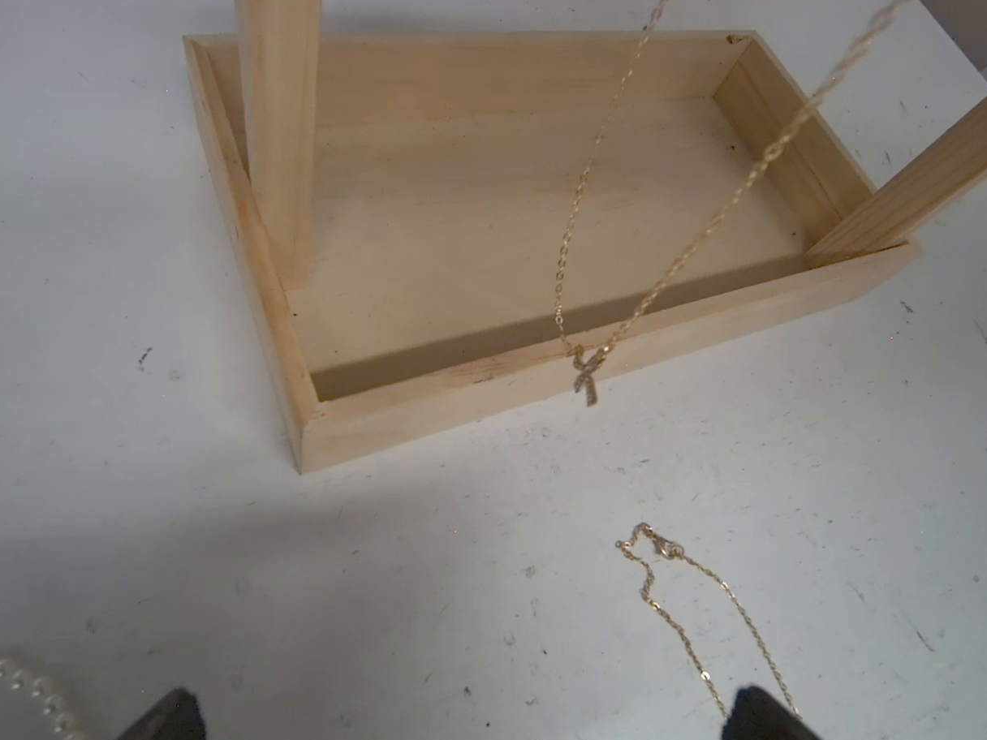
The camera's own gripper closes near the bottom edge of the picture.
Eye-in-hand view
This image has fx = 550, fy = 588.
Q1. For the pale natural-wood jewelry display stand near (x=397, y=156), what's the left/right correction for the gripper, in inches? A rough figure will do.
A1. 1 in left

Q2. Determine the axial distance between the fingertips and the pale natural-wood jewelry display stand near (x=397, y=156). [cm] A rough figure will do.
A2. 21 cm

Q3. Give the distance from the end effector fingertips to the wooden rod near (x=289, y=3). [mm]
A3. 137 mm

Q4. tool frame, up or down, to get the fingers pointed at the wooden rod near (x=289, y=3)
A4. up

